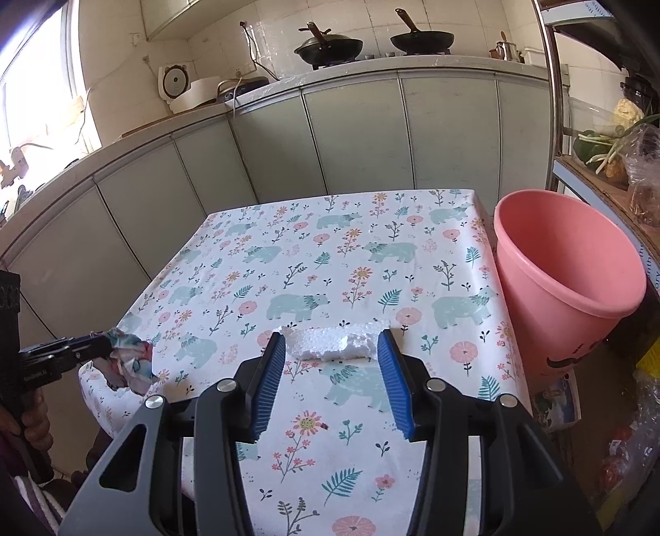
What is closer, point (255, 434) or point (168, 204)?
point (255, 434)

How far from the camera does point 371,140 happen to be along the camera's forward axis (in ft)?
3.05

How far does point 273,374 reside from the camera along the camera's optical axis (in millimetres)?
95

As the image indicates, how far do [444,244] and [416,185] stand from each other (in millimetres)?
837

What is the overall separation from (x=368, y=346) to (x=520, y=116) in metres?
1.10

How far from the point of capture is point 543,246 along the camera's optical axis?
11.35 inches

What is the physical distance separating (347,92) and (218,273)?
0.87m

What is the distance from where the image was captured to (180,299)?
321 mm

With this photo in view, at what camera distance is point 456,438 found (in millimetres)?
50

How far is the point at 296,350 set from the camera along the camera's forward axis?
0.671 feet

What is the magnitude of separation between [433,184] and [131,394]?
1.16 metres

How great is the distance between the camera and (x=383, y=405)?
0.529 feet

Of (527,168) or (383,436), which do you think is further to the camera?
(527,168)

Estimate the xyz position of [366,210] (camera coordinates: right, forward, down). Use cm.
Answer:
(5.4, 38.1, -9.4)

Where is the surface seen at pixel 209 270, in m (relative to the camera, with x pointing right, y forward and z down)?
(-0.187, 0.360, -0.002)

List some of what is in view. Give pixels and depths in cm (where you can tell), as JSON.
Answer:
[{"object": "pink bucket", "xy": [569, 288]}, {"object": "white foam chunk", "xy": [330, 344], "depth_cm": 20.3}]

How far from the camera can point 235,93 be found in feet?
2.94

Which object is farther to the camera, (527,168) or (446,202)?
(527,168)
